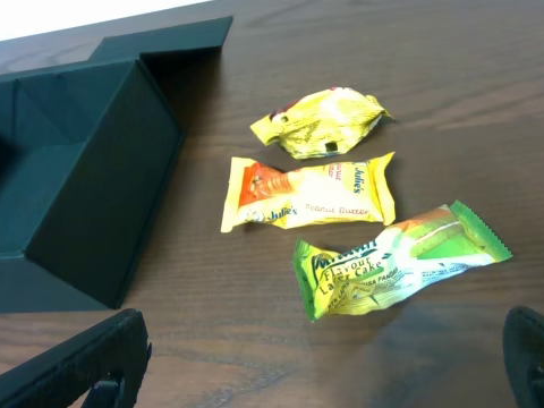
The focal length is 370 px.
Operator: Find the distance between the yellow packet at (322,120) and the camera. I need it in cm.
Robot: 29.4 centimeters.
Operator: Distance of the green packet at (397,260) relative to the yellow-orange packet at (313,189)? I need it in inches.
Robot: 3.2 inches.
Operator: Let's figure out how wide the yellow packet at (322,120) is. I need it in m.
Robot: 0.052 meters.
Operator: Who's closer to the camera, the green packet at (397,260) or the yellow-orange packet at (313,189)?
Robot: The green packet.
